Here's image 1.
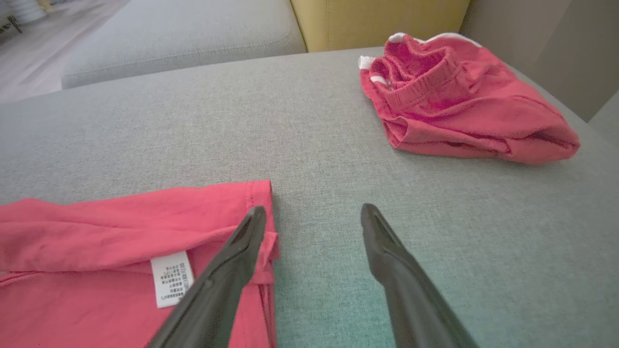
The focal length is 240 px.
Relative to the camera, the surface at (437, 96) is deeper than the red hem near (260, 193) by 2.7 centimetres.
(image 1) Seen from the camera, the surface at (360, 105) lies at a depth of 25.2 centimetres.
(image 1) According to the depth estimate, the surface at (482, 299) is 14.2 centimetres from the camera.
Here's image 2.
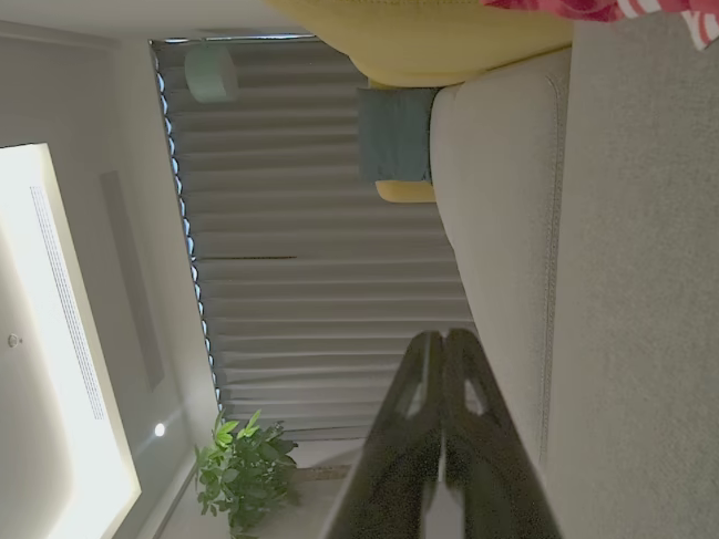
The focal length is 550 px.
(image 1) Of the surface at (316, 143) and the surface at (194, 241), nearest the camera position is the surface at (194, 241).
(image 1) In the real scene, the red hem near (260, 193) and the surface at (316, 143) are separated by 8.5 centimetres, point to point.
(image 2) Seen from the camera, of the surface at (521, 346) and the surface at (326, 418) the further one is the surface at (326, 418).
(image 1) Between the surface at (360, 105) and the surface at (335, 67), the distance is 9.8 centimetres.
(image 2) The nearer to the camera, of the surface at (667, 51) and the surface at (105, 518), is the surface at (667, 51).
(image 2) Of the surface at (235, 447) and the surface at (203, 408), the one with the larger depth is the surface at (203, 408).
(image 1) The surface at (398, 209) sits 17.8 centimetres from the camera.
